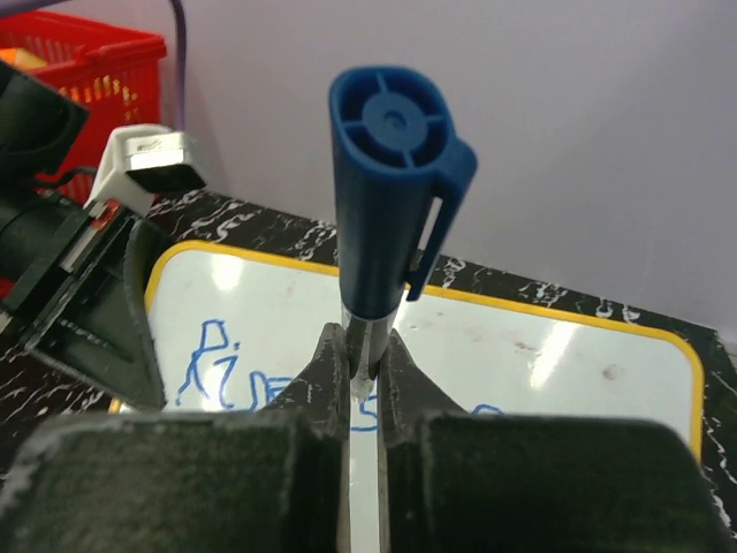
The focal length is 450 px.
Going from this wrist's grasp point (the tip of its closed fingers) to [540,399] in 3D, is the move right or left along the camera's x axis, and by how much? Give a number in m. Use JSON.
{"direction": "right", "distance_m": 0.101}

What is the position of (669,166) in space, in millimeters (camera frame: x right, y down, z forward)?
(355, -138, 535)

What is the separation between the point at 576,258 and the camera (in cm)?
64.1

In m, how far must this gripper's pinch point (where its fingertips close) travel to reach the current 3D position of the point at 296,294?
0.145

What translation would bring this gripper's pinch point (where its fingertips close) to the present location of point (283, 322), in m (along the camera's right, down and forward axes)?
(-0.054, 0.006, 0.133)

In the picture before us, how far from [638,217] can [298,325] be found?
1.654 ft

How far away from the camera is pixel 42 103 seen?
0.890 feet

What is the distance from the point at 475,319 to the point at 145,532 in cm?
26.0

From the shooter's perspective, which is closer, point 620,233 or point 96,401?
point 96,401

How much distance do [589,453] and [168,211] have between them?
0.765 meters

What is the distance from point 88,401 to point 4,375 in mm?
93

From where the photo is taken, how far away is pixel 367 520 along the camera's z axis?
0.254m

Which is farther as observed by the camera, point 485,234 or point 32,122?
point 485,234

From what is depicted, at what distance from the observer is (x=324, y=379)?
99mm

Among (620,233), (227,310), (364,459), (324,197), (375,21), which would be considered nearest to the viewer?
(364,459)

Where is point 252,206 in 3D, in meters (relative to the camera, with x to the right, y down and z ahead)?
(-0.201, -0.124, 0.751)

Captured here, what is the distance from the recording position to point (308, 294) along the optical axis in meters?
0.286

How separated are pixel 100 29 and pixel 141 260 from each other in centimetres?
52.4

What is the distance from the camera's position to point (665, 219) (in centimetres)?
57.2

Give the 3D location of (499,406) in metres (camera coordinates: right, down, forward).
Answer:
(0.075, 0.074, 0.266)

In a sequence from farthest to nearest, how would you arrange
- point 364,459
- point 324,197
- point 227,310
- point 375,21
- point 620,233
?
1. point 324,197
2. point 620,233
3. point 375,21
4. point 227,310
5. point 364,459

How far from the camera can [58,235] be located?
25.8cm

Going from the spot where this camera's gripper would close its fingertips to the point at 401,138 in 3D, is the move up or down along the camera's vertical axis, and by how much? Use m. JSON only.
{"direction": "up", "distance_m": 0.034}

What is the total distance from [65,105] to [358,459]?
28.4cm

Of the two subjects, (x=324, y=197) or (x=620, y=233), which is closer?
(x=620, y=233)

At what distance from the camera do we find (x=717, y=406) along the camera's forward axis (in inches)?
20.30

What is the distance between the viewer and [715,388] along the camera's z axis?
539 mm
